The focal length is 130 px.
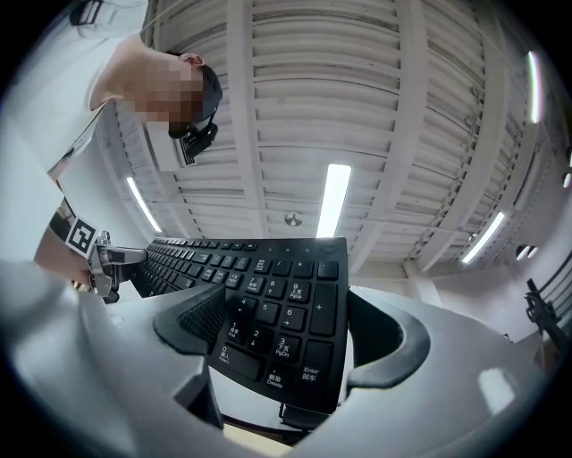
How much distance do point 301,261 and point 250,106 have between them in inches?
63.55

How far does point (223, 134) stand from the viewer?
137.2cm

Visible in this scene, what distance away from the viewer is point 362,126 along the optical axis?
1.122m

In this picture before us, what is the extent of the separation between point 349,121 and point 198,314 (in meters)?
1.711

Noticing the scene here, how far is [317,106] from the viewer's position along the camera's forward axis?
1096mm

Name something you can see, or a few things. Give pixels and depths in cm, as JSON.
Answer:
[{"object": "keyboard", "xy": [281, 304], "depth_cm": 8.8}]

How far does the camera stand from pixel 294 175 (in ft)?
5.302

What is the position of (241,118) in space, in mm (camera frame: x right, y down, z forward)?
(-422, -1015, 1050)

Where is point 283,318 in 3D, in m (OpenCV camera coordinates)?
(-0.002, 0.064, 0.081)

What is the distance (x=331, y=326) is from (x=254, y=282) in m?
0.065

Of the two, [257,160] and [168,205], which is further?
[168,205]

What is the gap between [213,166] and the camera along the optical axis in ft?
5.397

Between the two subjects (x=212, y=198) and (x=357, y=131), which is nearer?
(x=357, y=131)

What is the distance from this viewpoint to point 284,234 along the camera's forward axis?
228.8 centimetres

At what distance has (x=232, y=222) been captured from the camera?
227.3cm

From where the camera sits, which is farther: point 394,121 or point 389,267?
point 389,267

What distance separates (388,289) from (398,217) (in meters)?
1.339

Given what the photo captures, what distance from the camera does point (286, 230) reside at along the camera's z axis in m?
2.212
